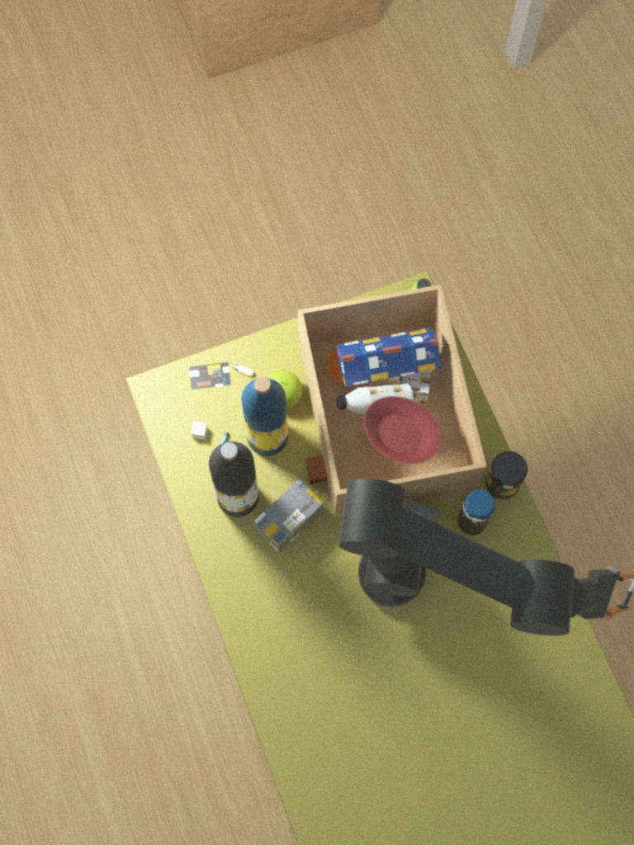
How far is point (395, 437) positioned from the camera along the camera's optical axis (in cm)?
262.6

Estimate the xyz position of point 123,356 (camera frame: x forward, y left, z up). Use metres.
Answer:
(3.736, 0.550, 0.187)

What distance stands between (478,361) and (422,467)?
1.044 metres

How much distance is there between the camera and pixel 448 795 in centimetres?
253.9

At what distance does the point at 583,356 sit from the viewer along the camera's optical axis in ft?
12.278

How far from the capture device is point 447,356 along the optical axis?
274.5 cm

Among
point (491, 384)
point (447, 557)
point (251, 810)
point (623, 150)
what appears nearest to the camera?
point (447, 557)

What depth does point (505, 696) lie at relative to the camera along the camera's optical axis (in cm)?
260.2

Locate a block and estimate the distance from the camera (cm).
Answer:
(199,430), 275.4 cm

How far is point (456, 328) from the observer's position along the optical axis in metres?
3.770

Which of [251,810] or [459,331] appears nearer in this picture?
[251,810]

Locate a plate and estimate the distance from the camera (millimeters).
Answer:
[402,430], 2643 millimeters

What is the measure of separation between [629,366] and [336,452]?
1.304 metres

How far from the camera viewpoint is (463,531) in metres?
2.698

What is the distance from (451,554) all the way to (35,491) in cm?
166.4

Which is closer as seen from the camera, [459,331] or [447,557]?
[447,557]

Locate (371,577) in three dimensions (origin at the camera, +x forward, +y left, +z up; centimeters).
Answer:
(253.9, -10.4, -29.9)

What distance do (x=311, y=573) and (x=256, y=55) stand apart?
1.963m

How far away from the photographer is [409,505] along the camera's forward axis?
265.6cm
